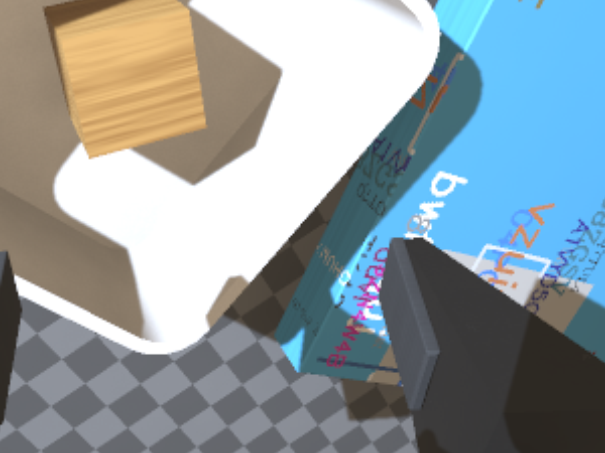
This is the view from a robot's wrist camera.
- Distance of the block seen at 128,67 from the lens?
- Roughly 0.195 m
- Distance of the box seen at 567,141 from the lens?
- Roughly 0.290 m
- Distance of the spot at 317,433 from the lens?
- Roughly 0.351 m
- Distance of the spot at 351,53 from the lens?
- Roughly 0.233 m
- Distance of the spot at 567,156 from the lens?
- Roughly 0.293 m
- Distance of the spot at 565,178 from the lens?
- Roughly 0.299 m
